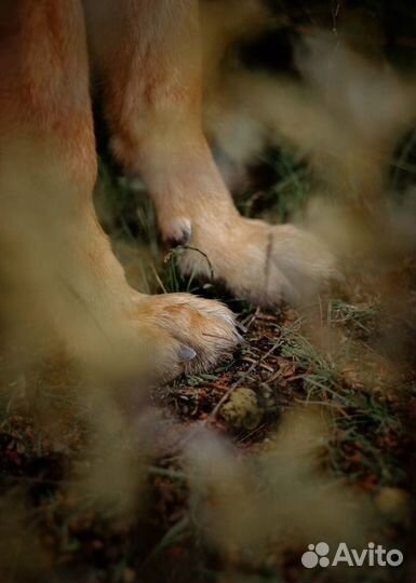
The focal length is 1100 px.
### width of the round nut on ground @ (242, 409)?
About 1.1 inches.

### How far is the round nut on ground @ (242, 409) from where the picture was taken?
About 27.5 inches.

